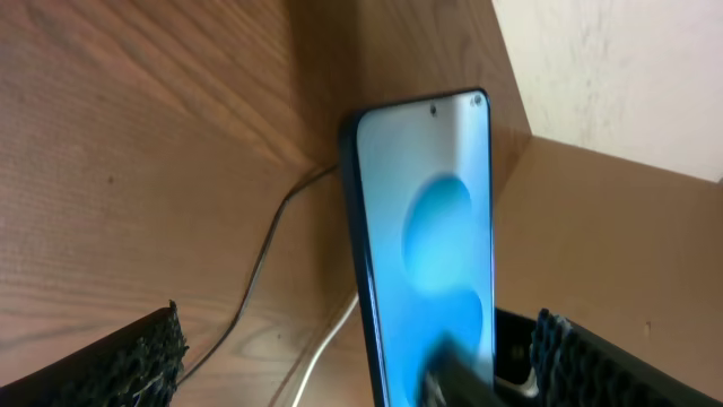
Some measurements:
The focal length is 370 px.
[INFO] left-right and up-down from the tool axis to the phone: 1.7 centimetres to the right, 3.2 centimetres up
[INFO] range to the phone: 11.9 centimetres
